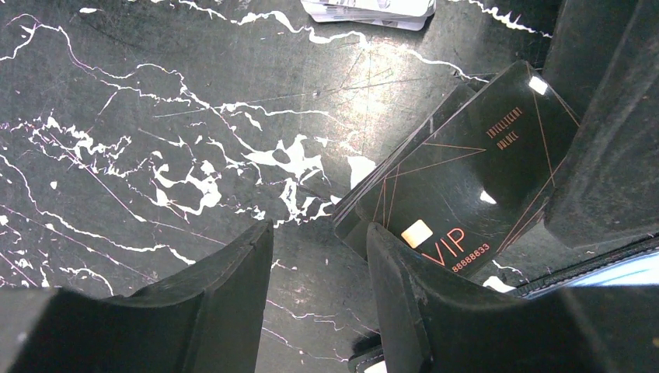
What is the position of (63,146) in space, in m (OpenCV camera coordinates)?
(-0.153, -0.025, 0.195)

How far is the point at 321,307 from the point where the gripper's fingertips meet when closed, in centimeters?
5.1

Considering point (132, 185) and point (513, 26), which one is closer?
point (513, 26)

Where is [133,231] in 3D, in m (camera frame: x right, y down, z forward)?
(-0.110, 0.024, 0.193)

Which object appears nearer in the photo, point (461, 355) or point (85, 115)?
point (461, 355)

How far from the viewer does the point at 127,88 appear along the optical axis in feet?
0.595

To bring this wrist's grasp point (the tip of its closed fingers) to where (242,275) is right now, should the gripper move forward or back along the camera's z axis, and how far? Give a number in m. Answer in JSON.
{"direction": "back", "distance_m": 0.054}

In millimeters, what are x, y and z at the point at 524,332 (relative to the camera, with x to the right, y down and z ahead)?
(24, 17, 39)

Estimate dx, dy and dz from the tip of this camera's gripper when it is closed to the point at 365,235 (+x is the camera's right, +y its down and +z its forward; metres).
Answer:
(0.021, 0.003, 0.002)

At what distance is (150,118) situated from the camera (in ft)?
0.593

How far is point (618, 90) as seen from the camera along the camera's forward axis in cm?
6.7

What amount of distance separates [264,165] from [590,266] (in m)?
0.155

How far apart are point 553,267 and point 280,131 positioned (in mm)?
141

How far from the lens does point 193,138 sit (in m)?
0.177

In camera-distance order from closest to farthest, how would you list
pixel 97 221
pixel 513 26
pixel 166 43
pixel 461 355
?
pixel 461 355 → pixel 513 26 → pixel 166 43 → pixel 97 221

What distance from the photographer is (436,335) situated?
60mm

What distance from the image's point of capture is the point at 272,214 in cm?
17.4

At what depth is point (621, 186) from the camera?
79 millimetres

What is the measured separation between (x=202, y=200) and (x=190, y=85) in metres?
0.061

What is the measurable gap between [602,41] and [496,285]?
4.15 inches

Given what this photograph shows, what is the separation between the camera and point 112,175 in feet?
0.626

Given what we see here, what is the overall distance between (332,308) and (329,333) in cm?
1.5

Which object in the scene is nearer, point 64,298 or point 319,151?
point 64,298

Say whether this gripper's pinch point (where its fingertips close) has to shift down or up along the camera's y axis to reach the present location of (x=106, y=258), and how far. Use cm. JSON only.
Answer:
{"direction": "down", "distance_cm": 2.4}

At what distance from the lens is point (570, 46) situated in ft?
0.384

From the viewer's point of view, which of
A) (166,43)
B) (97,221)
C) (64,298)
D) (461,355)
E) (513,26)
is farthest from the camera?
(97,221)

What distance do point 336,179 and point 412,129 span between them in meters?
0.043
